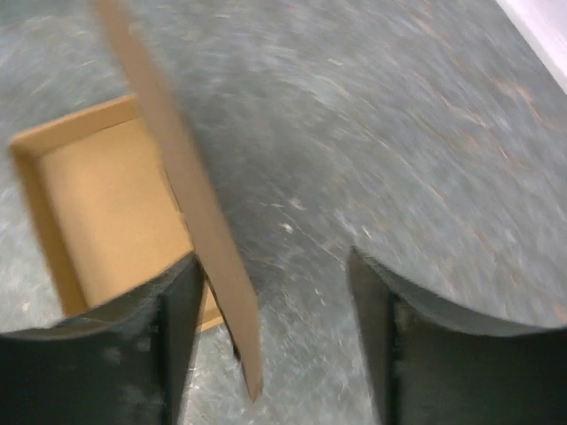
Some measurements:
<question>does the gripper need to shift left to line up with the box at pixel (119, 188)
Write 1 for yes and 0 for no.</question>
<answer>1</answer>
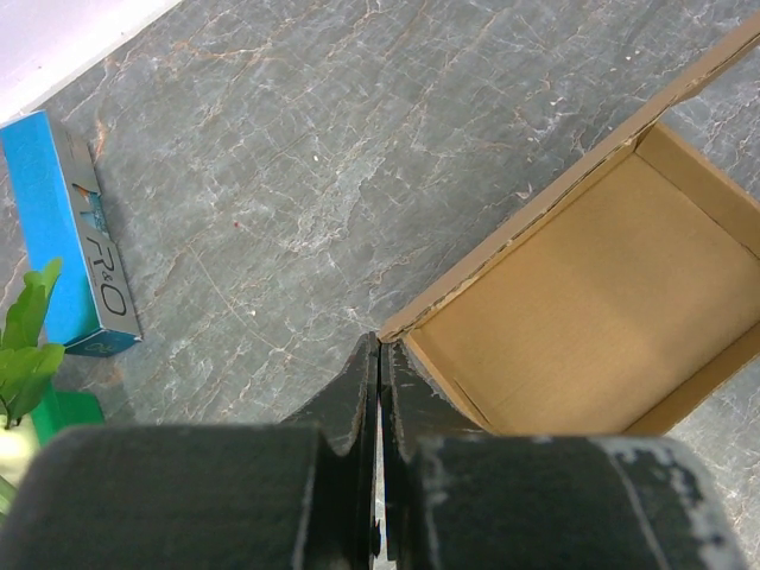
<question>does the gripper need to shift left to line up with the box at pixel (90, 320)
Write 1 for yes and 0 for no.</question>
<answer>1</answer>
